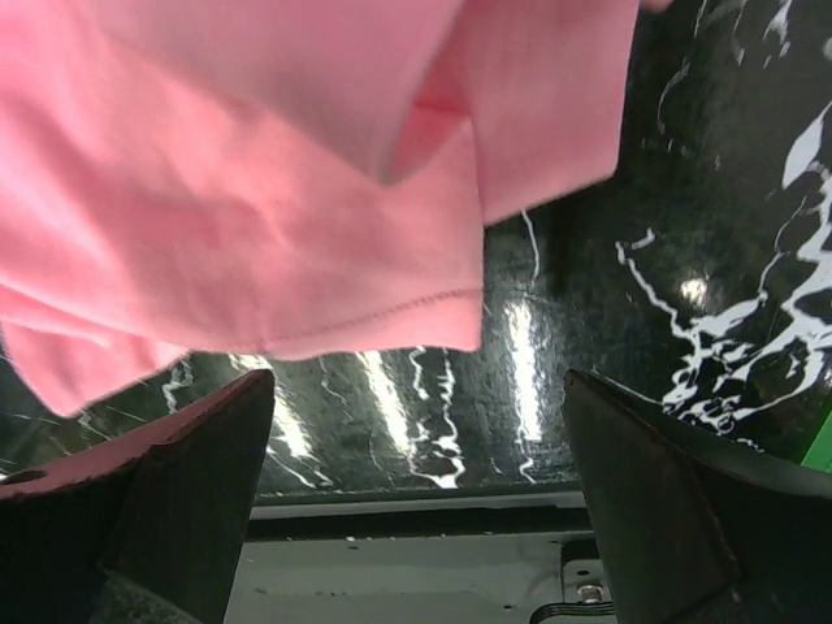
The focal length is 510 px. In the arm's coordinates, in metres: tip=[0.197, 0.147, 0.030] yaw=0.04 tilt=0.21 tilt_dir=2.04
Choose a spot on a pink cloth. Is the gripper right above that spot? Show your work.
Pink cloth: pixel (264, 176)
Where the gripper would land: (419, 352)
Error right in the picture ≈ -0.038 m
Error up in the picture ≈ 0.059 m
Picture right, in the arm's axes = (cos(yaw), sin(yaw)) = (cos(0.04), sin(0.04)) = (0.999, 0.040)
Picture up, in the arm's axes = (-sin(yaw), cos(yaw)) = (-0.040, 0.999)
Move = error right × picture right + error up × picture up = -0.038 × (0.999, 0.040) + 0.059 × (-0.040, 0.999) = (-0.040, 0.057) m
New position = tip + move = (0.197, 0.147) + (-0.040, 0.057) = (0.157, 0.204) m
Length of the move = √((-0.040)² + 0.057²) = 0.070 m
Lined up (within 0.02 m)? 0.070 ≥ 0.02, so no
